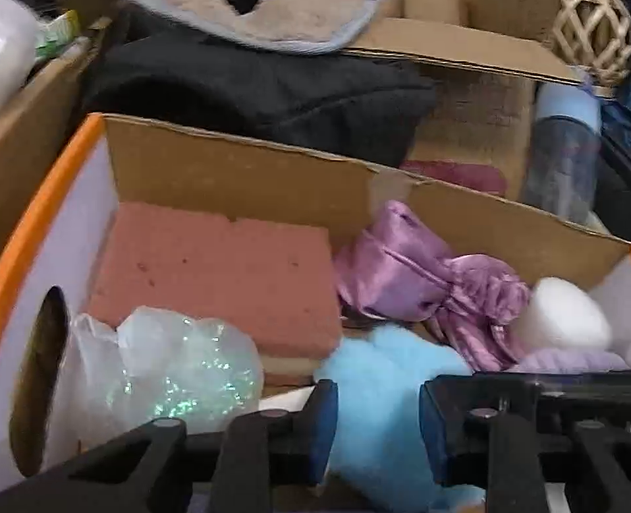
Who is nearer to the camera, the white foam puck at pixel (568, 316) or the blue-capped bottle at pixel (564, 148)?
The white foam puck

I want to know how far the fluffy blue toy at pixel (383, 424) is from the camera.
154 millimetres

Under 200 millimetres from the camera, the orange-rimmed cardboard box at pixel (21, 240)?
Yes

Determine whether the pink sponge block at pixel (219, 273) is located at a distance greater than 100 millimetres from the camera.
Yes

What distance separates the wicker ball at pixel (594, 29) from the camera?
556 millimetres

